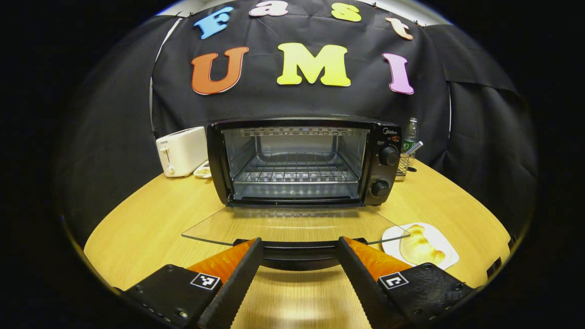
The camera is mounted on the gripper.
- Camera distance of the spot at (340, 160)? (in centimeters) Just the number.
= 45.2
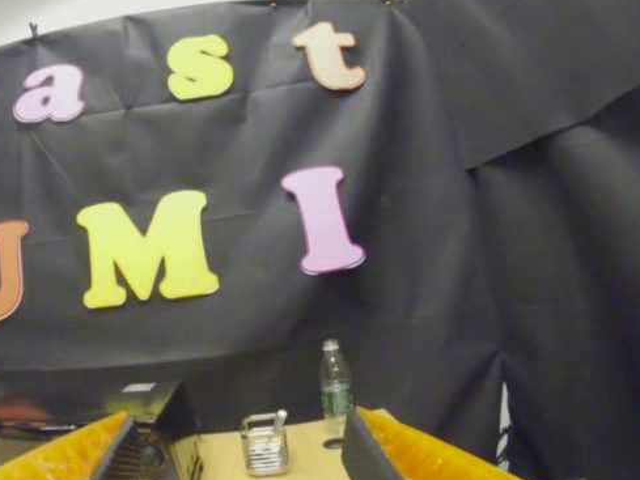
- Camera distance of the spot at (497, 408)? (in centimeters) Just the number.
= 101.4
